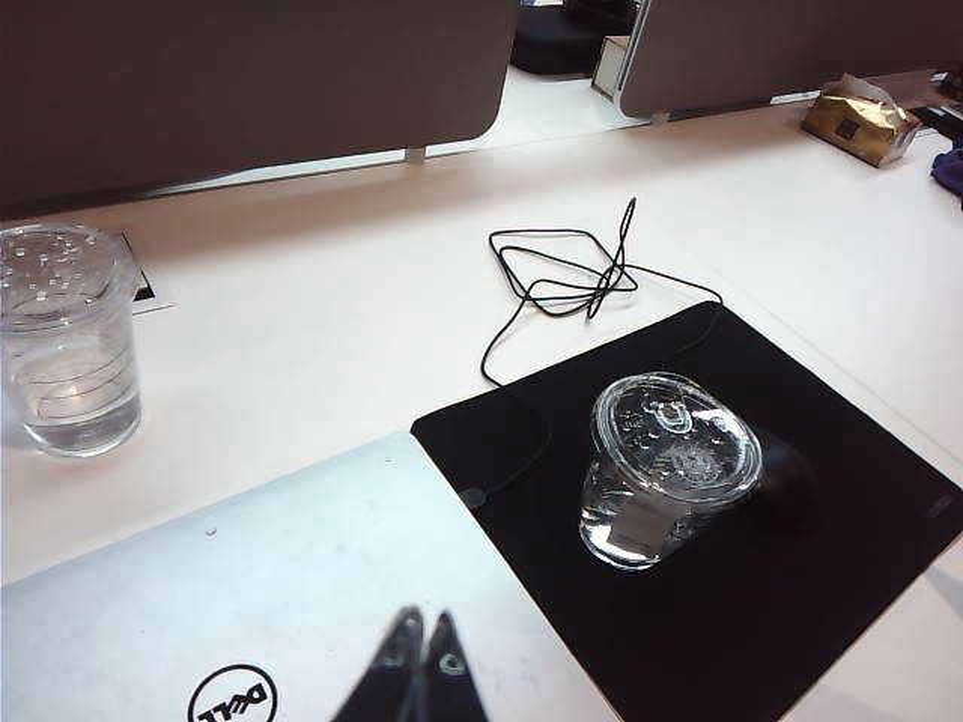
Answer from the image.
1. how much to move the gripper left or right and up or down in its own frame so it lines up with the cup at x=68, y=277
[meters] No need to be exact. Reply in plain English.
Move 0.23 m left and 0.06 m down.
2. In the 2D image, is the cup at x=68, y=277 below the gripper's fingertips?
No.
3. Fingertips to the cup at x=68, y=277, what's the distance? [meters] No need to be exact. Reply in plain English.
My estimate: 0.37 m.
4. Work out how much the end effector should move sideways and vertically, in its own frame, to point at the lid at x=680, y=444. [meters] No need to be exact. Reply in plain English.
Go 0.11 m right and 0.15 m down.
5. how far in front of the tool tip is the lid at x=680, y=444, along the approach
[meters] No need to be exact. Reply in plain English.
The lid at x=680, y=444: 0.25 m.
